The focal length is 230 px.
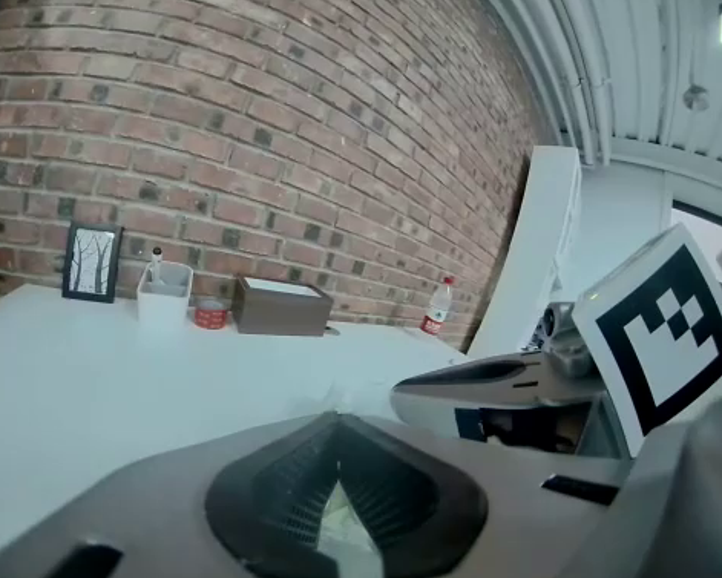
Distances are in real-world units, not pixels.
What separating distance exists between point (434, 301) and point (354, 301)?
0.261m

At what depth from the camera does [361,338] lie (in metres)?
0.616

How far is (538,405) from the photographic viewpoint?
82mm

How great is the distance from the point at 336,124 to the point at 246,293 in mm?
465

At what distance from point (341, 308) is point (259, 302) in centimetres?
32.0

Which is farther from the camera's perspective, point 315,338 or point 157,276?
point 315,338

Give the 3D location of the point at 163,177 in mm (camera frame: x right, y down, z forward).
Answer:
(-379, -227, 336)

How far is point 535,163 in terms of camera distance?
3.600 feet

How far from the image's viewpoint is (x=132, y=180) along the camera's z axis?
30.0 centimetres

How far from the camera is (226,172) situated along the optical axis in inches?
16.11

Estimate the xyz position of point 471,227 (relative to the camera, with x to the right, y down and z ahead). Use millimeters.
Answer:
(505, -281, 1008)

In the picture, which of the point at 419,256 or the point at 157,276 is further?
the point at 419,256

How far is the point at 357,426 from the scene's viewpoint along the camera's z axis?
3.54 inches

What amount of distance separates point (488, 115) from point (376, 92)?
2.205 ft

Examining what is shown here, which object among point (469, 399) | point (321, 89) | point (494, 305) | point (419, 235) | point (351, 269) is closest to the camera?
point (469, 399)

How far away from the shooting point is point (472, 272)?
1.141m

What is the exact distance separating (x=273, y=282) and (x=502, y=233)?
50.44 inches

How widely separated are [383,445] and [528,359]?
0.121 metres

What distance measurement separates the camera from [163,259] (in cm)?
38.2

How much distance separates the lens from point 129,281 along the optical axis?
1.131ft

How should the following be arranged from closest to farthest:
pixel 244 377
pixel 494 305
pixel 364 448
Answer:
pixel 364 448 → pixel 244 377 → pixel 494 305

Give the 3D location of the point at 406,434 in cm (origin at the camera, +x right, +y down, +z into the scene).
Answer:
(1.8, 5.5, 7.8)

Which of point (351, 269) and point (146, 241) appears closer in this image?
point (146, 241)
